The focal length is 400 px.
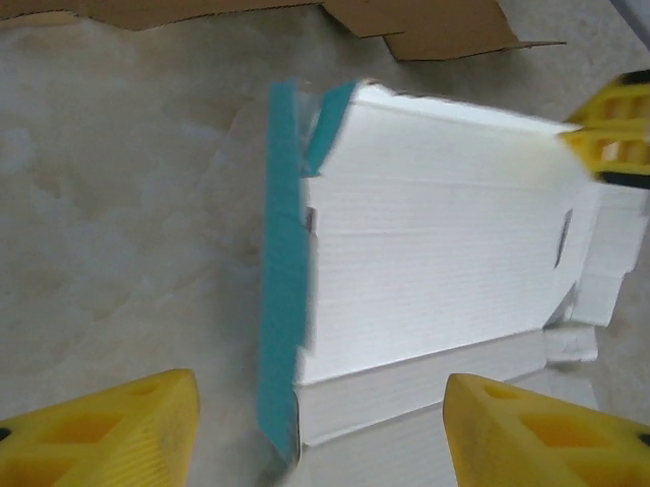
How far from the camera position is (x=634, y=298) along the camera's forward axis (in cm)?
33.4

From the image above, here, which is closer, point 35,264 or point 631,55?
point 35,264

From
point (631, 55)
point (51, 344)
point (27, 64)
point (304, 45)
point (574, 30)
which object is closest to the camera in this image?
point (51, 344)

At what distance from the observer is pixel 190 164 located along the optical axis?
22.4 cm

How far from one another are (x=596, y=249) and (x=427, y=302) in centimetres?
15.3

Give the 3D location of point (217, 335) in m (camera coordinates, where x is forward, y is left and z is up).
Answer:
(0.205, 0.052, -0.045)

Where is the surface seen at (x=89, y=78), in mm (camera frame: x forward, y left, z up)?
(216, 125, 92)

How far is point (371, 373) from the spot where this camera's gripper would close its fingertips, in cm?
13.1

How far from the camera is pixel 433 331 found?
0.231m

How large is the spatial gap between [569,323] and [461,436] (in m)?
0.261

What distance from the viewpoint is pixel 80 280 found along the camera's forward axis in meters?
0.189

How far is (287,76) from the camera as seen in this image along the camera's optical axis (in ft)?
0.867

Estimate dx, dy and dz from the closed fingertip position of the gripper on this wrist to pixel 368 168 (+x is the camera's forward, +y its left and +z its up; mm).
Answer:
(83, -21, 69)

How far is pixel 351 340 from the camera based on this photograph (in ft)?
0.671

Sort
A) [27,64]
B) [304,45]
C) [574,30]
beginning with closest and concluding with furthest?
[27,64], [304,45], [574,30]

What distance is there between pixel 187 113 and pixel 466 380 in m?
0.211

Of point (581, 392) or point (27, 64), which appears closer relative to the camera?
point (27, 64)

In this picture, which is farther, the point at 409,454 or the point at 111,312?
the point at 409,454

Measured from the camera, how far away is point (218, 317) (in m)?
0.208

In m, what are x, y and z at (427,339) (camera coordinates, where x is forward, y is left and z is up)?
(0.231, -0.063, -0.053)

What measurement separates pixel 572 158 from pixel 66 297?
28.7cm

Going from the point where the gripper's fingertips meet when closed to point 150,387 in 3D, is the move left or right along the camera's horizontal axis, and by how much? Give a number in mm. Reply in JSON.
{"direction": "left", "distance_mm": 35}

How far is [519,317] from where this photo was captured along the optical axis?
0.268 meters

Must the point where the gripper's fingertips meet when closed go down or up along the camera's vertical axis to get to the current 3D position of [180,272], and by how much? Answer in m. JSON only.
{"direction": "up", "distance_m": 0.021}

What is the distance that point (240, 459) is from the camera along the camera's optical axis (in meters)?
0.193

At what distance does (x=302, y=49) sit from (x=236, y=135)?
0.088 m

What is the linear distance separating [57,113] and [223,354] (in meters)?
0.152
